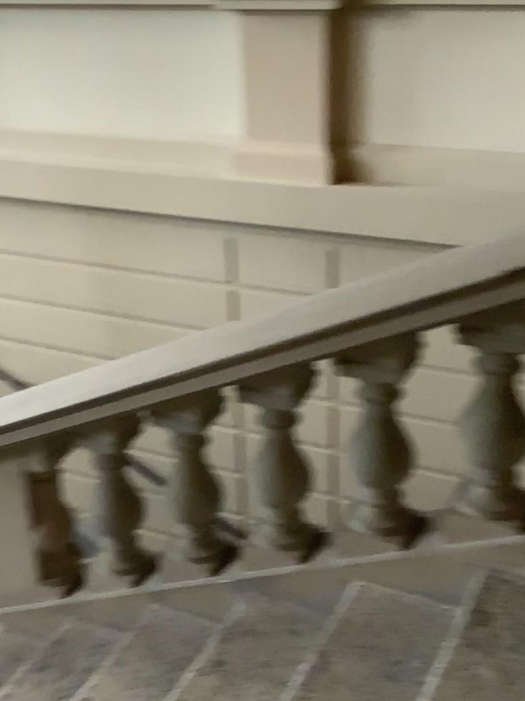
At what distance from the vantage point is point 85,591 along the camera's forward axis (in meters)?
3.44

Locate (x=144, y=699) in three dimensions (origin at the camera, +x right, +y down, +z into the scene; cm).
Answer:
(-33, 97, 285)

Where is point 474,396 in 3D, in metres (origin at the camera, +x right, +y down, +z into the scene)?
(0.50, 0.11, 2.50)

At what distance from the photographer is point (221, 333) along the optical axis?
2919 mm

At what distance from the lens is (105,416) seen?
3.00 m

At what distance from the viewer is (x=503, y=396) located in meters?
2.47

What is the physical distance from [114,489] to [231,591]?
48 cm

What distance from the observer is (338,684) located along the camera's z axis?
2485 mm

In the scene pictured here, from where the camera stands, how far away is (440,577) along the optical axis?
8.95ft

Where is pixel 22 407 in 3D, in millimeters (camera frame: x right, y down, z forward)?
(-760, 179, 3230)

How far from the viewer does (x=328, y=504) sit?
112 inches

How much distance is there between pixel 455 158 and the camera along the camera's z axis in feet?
16.4

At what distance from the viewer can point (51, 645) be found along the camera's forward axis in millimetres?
3367
